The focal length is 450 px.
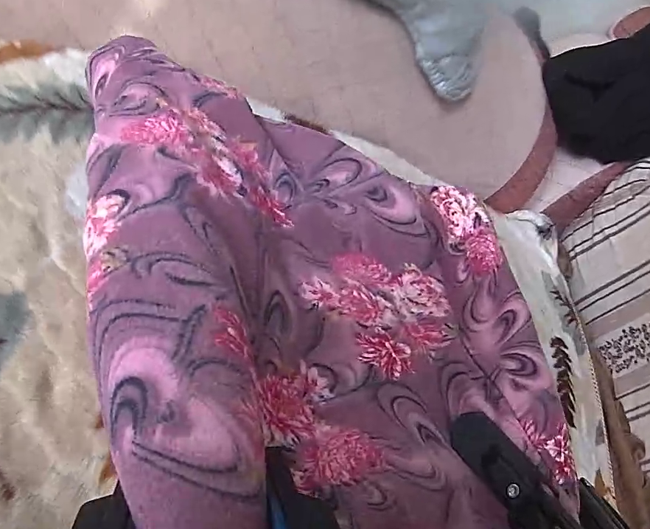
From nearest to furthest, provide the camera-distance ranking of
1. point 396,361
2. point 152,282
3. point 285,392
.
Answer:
point 152,282, point 285,392, point 396,361

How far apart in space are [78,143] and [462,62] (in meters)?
0.36

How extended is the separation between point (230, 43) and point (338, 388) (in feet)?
1.14

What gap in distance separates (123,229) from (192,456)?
0.07 m

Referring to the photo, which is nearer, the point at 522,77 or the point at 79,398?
the point at 79,398

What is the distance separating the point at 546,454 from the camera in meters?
0.17

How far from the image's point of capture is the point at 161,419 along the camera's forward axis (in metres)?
0.09

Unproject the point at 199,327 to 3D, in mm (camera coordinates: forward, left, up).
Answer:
(109, 32, -16)

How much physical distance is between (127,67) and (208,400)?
15.7 cm

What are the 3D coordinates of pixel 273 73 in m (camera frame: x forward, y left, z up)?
(0.416, 0.041, 0.189)

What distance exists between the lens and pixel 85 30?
0.32m

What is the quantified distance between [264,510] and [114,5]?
0.40 meters

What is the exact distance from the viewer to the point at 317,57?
0.41m

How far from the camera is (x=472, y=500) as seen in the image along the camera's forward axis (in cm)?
16.3

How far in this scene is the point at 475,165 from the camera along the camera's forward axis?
569 millimetres

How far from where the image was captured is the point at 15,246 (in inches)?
7.47

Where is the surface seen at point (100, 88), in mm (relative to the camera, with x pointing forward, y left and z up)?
(177, 96, 85)

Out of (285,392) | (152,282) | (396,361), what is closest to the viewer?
(152,282)

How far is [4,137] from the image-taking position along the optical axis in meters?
0.22

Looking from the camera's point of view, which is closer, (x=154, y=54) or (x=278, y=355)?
(x=278, y=355)

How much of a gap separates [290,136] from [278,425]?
0.462 feet

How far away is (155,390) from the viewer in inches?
3.75

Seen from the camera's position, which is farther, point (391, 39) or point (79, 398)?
point (391, 39)
